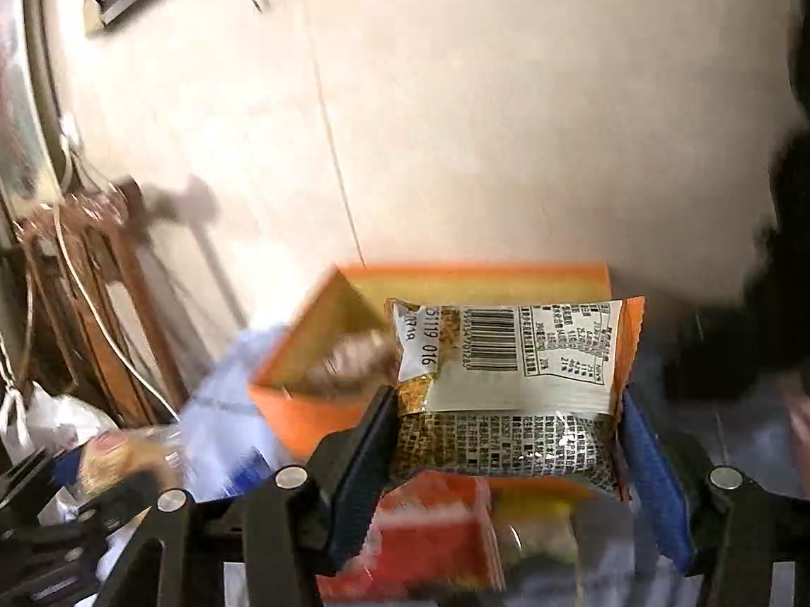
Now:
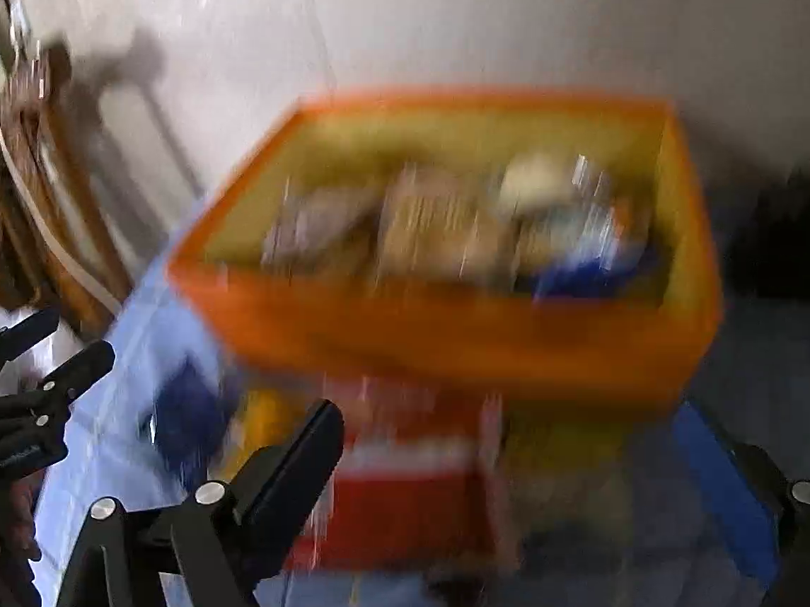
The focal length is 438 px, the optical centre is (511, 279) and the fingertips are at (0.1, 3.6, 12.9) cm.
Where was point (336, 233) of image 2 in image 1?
[366, 366]
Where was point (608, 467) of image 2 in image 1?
[566, 521]
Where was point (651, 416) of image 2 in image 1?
[597, 482]
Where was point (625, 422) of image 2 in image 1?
[576, 491]
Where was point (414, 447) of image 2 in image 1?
[430, 509]
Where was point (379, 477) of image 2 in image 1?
[407, 529]
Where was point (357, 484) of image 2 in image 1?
[393, 533]
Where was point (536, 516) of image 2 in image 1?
[515, 551]
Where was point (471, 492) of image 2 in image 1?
[471, 536]
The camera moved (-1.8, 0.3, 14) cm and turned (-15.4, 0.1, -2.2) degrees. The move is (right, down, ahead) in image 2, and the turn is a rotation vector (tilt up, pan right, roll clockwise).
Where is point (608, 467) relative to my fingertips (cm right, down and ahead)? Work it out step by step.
Match in image 1: (566, 521)
Lens distortion: too large to triangulate
Depth by eye: about 22.8 cm
Right of the camera: about 5.5 cm
Down from the camera: about 10.7 cm
From the fingertips = (right, down, depth) - fingertips = (5.5, 10.7, 22.8) - (0.1, 3.6, 12.9) = (5.4, 7.1, 9.9) cm
Would the fingertips close on that exact spot? no
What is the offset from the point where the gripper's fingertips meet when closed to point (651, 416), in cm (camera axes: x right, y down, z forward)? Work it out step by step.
Match in image 1: (597, 482)
Lens distortion: large, but it has little effect on this depth
Without the rotation = (597, 482) rotated by (15.4, -0.1, 2.2) degrees = (584, 355)
Parallax in x = 584 - 651 = -67 px
Pixels from centre = 584 - 511 = 73 px
Depth = (focal length * move right - pixels from centre * move ahead) / parallax = (438 * (-1.8) - 73 * 14) / (-67) = (-788.4 - 1022) / (-67) = -1810.4 / (-67) = 27.0 cm
Right of the camera: about 9.3 cm
Down from the camera: about 9.1 cm
From the fingertips = (right, down, depth) - fingertips = (9.3, 9.1, 27.0) - (0.1, 3.6, 12.9) = (9.2, 5.5, 14.1) cm
Would the fingertips close on that exact spot? no
